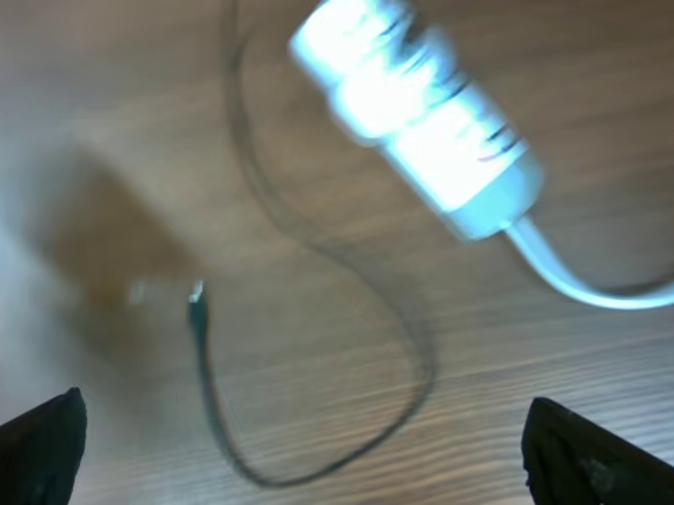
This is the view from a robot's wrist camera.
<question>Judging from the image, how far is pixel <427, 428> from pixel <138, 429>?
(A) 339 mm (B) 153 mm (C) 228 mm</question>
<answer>C</answer>
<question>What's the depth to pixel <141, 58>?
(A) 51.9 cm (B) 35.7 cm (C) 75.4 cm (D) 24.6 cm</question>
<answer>B</answer>
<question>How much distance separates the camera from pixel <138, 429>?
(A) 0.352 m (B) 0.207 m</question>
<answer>A</answer>
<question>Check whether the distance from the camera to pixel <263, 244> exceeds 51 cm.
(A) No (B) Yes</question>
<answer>A</answer>
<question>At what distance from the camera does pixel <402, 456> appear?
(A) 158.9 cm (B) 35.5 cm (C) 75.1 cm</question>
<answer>B</answer>
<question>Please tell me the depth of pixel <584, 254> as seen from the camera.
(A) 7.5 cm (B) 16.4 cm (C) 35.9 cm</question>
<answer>C</answer>
